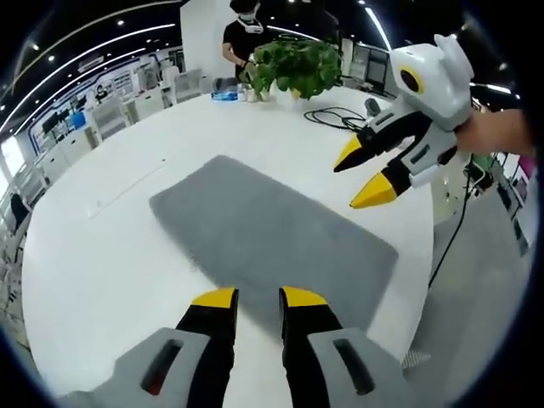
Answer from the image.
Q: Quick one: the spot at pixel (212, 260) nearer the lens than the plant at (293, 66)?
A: Yes
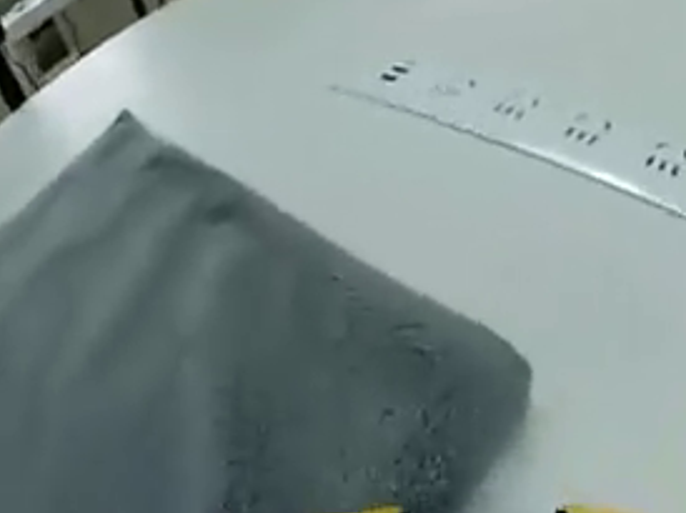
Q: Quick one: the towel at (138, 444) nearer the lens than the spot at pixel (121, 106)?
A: Yes
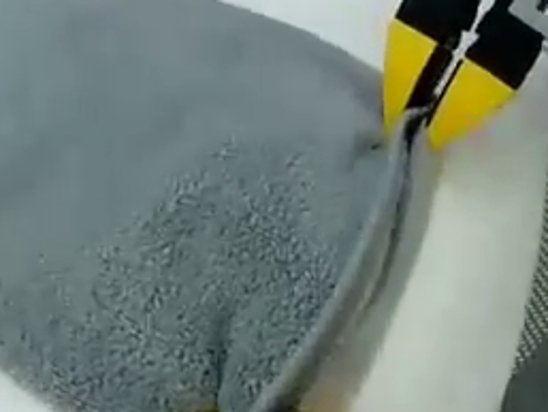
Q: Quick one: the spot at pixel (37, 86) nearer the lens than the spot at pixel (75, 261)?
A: No
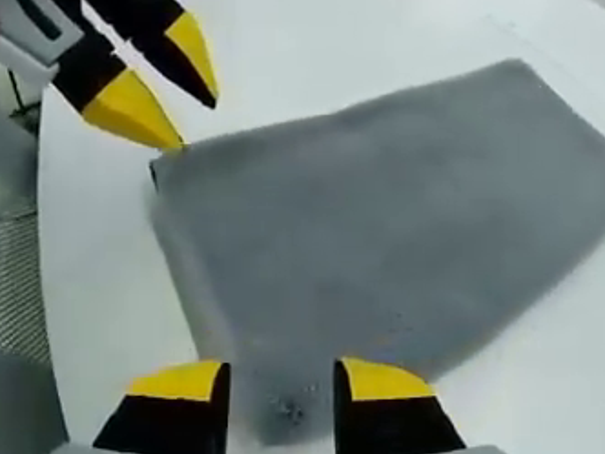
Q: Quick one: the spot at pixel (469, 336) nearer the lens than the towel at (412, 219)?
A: Yes
